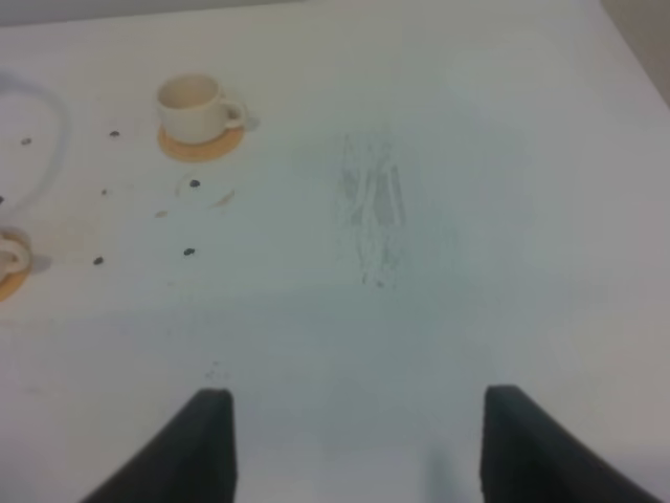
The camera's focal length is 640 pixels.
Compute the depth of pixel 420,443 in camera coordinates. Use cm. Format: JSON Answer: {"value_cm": 36.7}
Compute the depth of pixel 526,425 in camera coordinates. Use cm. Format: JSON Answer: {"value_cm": 9.9}
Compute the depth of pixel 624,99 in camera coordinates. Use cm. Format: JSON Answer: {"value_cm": 56.3}
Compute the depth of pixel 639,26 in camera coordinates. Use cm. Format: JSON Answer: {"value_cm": 62.4}
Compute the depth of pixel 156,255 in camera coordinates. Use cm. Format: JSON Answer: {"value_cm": 47.1}
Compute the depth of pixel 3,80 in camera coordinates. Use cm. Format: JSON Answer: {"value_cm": 62.4}
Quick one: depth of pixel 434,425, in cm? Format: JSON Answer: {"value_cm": 37.4}
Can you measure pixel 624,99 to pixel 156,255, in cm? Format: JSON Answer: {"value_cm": 41.7}
